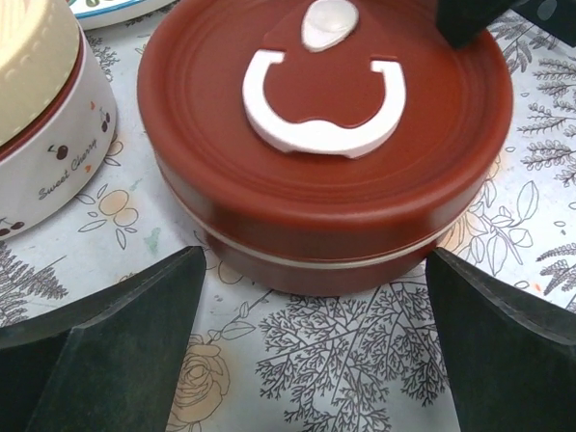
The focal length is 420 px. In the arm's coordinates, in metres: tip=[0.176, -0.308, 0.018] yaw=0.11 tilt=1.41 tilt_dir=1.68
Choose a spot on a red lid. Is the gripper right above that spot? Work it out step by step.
Red lid: pixel (313, 207)
Where the gripper would land: (316, 257)
Gap right in the picture ~ -0.001 m
Gap up in the picture ~ -0.009 m (measured in the arm's xy plane; from this camera angle, the point appears above the landing spot)
Picture right, in the arm's axes = (cos(yaw), sin(yaw)) = (cos(0.11), sin(0.11)) = (0.994, 0.110)
Picture up, in the arm's axes = (-sin(yaw), cos(yaw)) = (-0.110, 0.994)
Move = gap right * picture right + gap up * picture up = -0.001 * (0.994, 0.110) + (-0.009) * (-0.110, 0.994) = (0.000, -0.009) m
Goal = tip + move = (0.176, -0.308) + (0.000, -0.009) = (0.176, -0.317) m
Distance to move = sqrt(0.000**2 + (-0.009)**2) = 0.009 m
Lined up (within 0.02 m)? 0.009 < 0.02, so yes
